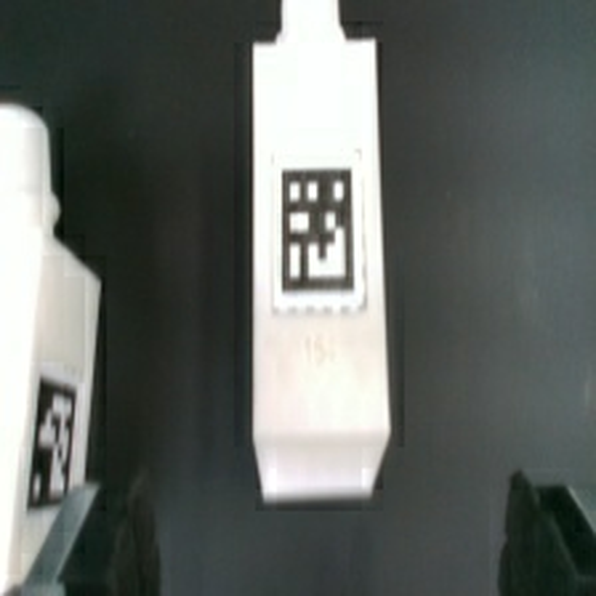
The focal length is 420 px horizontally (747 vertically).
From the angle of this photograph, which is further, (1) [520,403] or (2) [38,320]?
(1) [520,403]

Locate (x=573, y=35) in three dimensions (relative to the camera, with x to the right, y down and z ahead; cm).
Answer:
(10.3, -5.5, 15.9)

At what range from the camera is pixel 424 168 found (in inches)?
6.00

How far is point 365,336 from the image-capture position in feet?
0.359

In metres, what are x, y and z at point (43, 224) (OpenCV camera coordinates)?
(-0.077, -0.011, 0.126)

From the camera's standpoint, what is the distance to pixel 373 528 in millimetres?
136

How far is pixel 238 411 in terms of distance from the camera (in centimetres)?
14.1

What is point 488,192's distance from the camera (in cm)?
15.1

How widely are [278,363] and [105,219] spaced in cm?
8.0

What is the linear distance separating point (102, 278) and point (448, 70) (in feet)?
0.432

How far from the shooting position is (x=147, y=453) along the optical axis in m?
0.139

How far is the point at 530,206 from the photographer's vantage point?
5.93 inches

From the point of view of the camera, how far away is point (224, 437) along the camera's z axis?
14.0 centimetres

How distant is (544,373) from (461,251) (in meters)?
0.035

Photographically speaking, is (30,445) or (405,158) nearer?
(30,445)

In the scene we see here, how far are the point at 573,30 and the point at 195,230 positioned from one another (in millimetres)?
148

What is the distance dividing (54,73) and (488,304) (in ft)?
0.538

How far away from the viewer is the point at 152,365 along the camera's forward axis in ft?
0.468

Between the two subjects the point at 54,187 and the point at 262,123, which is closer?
the point at 262,123

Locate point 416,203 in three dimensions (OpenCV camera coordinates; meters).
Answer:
(0.041, -0.018, 0.151)

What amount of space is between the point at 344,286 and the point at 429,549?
0.061m
